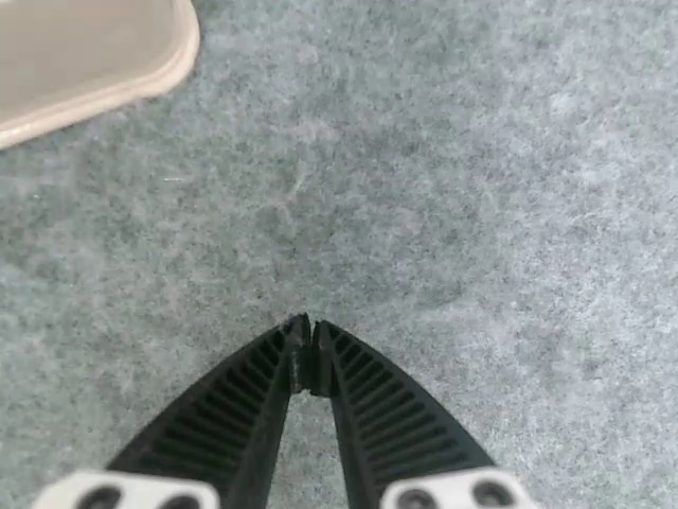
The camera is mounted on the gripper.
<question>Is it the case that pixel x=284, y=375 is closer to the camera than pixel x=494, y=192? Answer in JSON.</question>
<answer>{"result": true}</answer>
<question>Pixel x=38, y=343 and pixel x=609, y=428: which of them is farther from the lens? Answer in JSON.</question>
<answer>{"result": "pixel x=609, y=428"}</answer>
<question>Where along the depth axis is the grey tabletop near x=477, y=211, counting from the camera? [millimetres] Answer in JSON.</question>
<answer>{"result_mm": 145}</answer>
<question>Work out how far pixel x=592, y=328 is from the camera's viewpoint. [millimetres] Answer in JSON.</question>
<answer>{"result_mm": 151}</answer>
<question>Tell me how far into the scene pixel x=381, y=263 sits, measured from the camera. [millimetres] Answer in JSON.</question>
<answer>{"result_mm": 141}</answer>
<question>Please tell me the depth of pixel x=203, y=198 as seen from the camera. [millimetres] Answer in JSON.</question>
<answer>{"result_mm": 134}</answer>
